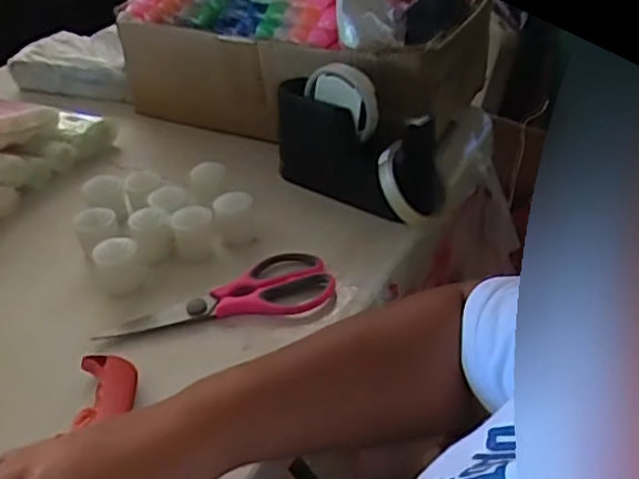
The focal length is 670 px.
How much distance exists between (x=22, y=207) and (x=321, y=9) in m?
0.388

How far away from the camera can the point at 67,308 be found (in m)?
0.568

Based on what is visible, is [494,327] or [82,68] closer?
[494,327]

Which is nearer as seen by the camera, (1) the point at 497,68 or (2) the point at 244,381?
(2) the point at 244,381

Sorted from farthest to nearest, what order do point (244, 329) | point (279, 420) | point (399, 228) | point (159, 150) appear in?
point (159, 150) > point (399, 228) > point (244, 329) > point (279, 420)

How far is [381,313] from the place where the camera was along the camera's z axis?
0.434 meters

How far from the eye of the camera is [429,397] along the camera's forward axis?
0.405 meters

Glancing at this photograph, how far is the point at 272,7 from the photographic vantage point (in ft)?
2.418

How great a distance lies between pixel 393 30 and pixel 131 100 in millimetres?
401

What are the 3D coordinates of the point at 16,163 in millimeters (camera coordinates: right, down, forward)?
(-328, -82, 720)

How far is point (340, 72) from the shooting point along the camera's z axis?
66.9cm

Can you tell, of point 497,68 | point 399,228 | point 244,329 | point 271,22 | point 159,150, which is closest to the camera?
point 244,329

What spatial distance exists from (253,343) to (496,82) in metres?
1.089

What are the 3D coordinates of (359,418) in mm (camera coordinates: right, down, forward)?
(24, 105, 389)

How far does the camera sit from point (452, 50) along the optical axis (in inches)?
28.42

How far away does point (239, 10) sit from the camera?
2.447 feet

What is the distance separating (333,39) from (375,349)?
0.451 meters

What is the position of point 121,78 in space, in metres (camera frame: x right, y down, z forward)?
(-0.278, -0.227, 0.935)

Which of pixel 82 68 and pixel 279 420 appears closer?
pixel 279 420

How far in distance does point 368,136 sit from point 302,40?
147mm

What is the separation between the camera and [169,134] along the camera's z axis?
2.804ft

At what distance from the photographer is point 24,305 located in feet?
1.848

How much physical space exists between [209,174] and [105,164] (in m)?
0.176
